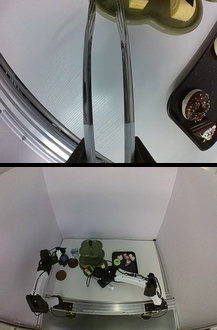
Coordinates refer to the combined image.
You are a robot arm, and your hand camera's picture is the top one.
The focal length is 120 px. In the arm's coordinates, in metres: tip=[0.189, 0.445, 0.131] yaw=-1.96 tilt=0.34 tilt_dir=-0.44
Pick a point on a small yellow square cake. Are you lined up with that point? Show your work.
Small yellow square cake: pixel (138, 0)
Where the gripper would land: (109, 100)
Gap right in the picture ≈ 0.049 m
Gap up in the picture ≈ 0.169 m
Picture right, in the arm's axes = (cos(yaw), sin(yaw)) = (cos(-1.96), sin(-1.96)) = (-0.379, -0.925)
Picture up, in the arm's axes = (-sin(yaw), cos(yaw)) = (0.925, -0.379)
Move = gap right × picture right + gap up × picture up = 0.049 × (-0.379, -0.925) + 0.169 × (0.925, -0.379) = (0.138, -0.109) m
Goal = tip + move = (0.189, 0.445) + (0.138, -0.109) = (0.327, 0.336) m
Distance to move = √(0.138² + (-0.109)²) = 0.176 m
Lined up (within 0.02 m)? 0.176 ≥ 0.02, so no
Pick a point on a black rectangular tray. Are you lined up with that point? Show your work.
Black rectangular tray: pixel (210, 76)
Where the gripper would land: (109, 100)
Gap right in the picture ≈ 0.239 m
Gap up in the picture ≈ 0.040 m
Picture right, in the arm's axes = (cos(yaw), sin(yaw)) = (cos(-1.96), sin(-1.96)) = (-0.379, -0.925)
Picture up, in the arm's axes = (-sin(yaw), cos(yaw)) = (0.925, -0.379)
Move = gap right × picture right + gap up × picture up = 0.239 × (-0.379, -0.925) + 0.040 × (0.925, -0.379) = (-0.054, -0.236) m
Goal = tip + move = (0.189, 0.445) + (-0.054, -0.236) = (0.135, 0.209) m
Distance to move = √((-0.054)² + (-0.236)²) = 0.242 m
Lined up (within 0.02 m)? 0.242 ≥ 0.02, so no
